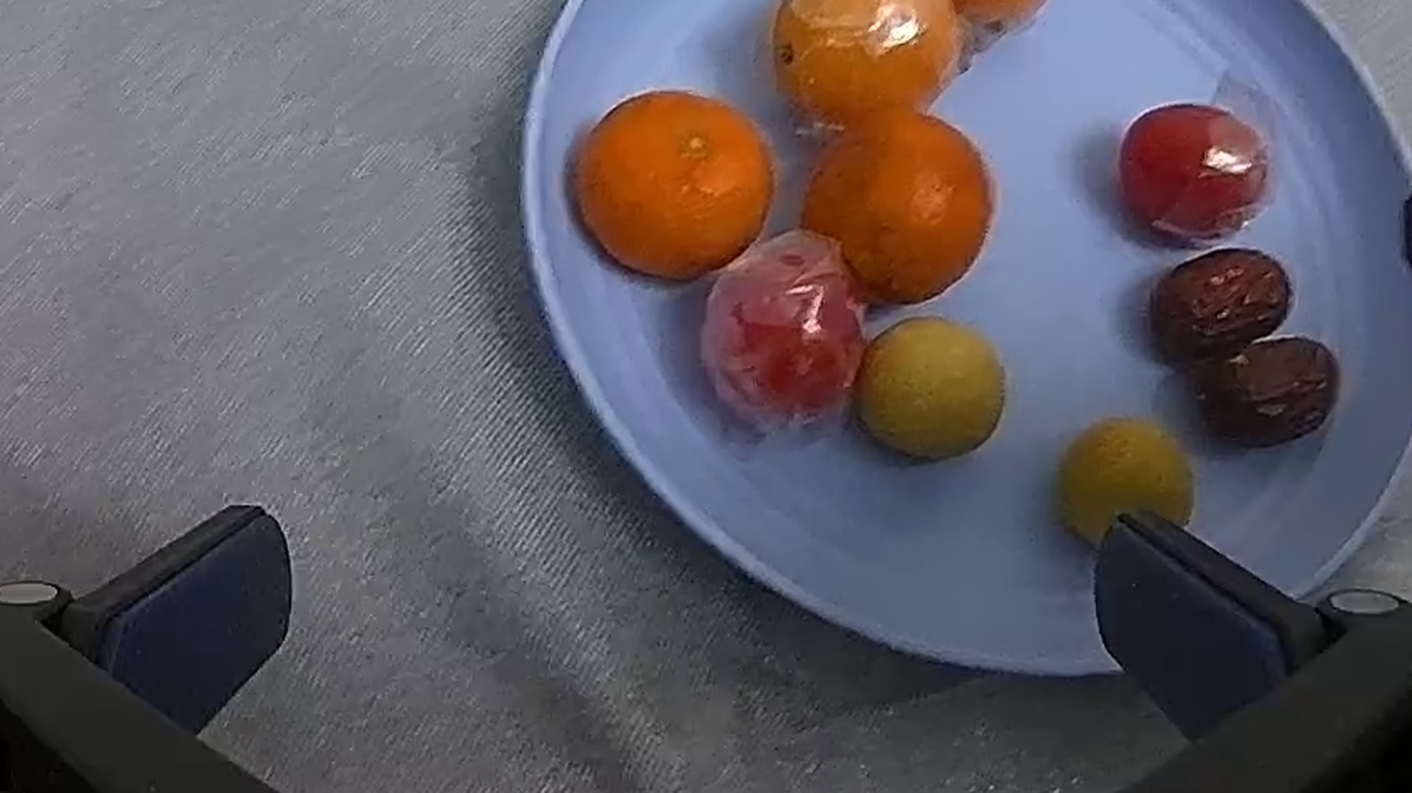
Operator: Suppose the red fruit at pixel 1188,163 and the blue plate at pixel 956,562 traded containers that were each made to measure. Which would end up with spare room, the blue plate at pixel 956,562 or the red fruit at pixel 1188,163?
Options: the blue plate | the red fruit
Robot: the red fruit
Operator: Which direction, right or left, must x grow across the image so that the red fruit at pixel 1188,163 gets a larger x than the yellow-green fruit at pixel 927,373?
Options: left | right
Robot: right
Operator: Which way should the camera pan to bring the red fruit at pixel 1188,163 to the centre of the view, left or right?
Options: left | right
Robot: right
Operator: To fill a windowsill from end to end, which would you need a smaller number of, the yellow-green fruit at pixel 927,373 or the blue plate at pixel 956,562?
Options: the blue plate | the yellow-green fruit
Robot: the blue plate
